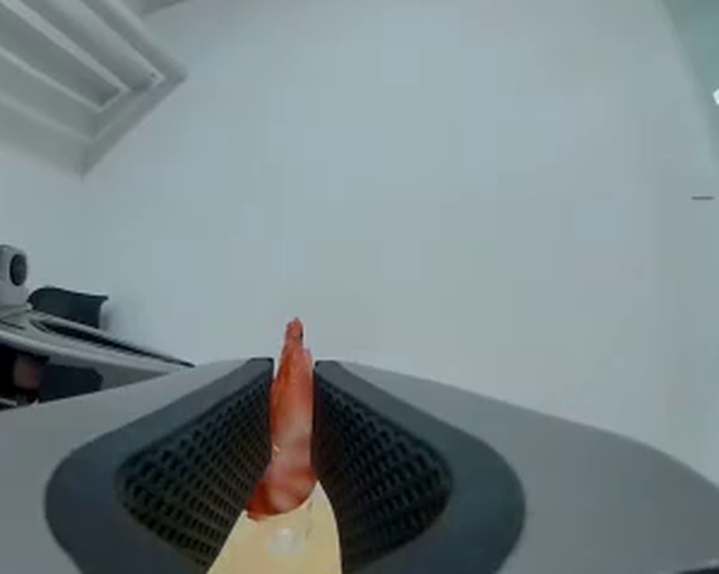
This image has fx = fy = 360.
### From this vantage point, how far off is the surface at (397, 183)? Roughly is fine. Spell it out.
One hundred five centimetres

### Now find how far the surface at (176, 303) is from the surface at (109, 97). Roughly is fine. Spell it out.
One hundred nine centimetres

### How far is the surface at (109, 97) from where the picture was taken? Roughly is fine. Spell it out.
One hundred thirty centimetres

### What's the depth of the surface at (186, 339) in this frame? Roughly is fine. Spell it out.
One hundred seventeen centimetres

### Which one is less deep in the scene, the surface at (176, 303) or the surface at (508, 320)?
The surface at (508, 320)

